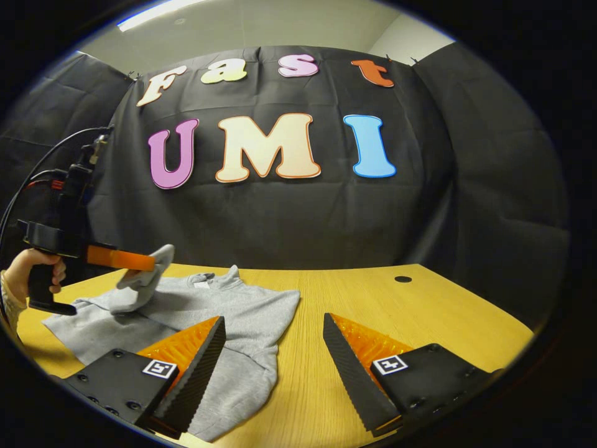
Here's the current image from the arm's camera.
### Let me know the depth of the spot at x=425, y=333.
Around 238 millimetres.

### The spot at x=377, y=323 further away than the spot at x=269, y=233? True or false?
false

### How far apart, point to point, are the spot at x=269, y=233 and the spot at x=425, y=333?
Best guess: 563 millimetres.

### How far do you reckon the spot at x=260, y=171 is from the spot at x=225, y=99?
Somewhere around 413 millimetres.

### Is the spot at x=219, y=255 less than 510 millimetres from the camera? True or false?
false

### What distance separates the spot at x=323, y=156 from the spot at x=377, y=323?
I'd say 581 millimetres.

